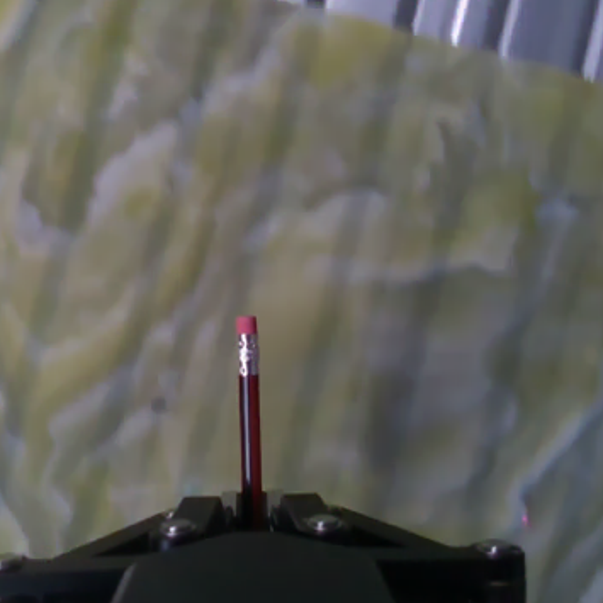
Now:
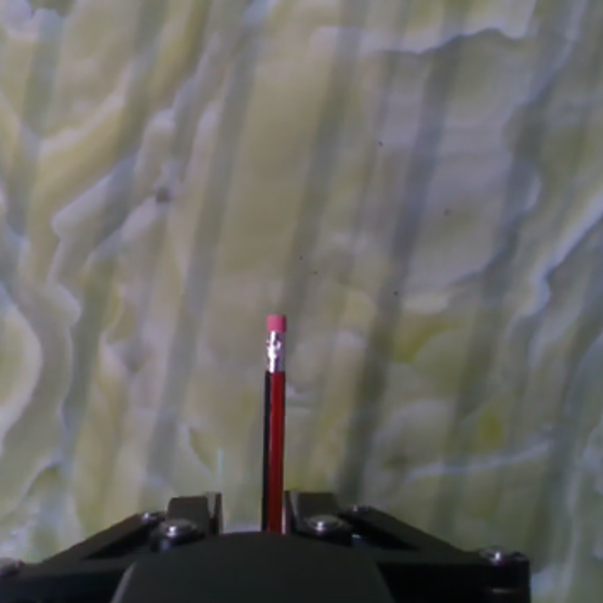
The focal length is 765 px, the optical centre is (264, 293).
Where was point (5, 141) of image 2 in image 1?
[11, 350]
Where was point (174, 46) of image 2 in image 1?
[177, 267]
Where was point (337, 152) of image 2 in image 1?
[327, 371]
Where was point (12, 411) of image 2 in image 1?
out of view
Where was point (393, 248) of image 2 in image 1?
[378, 466]
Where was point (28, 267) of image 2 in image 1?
[24, 472]
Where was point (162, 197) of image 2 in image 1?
[158, 409]
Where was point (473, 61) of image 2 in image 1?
[455, 293]
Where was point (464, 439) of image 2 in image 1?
out of view
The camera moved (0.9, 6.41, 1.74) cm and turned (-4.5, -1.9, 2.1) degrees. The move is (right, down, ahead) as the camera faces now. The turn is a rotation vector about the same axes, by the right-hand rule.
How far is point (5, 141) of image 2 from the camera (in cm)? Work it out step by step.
In image 1: (11, 350)
Lens distortion: small
Without the rotation = (11, 350) rotated by (4.5, 1.9, -2.1) degrees = (41, 298)
Parallax in y = 298 - 141 = 157 px
Pixels from centre = 298 - 293 = 5 px
Depth = (focal length · move down - pixels from centre · move ahead) / parallax = (765 · 6.41 - 5 · 1.74) / 157 = (4903.65 - 8.7) / 157 = 4894.95 / 157 = 31.2 cm
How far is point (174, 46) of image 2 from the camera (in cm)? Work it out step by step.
In image 1: (177, 267)
Lens distortion: small
Without the rotation = (177, 267) rotated by (4.5, 1.9, -2.1) degrees = (200, 210)
Parallax in y = 210 - 46 = 164 px
Pixels from centre = 210 - 293 = -83 px
Depth = (focal length · move down - pixels from centre · move ahead) / parallax = (765 · 6.41 - (-83) · 1.74) / 164 = (4903.65 - (-144.42)) / 164 = 5048.07 / 164 = 30.8 cm
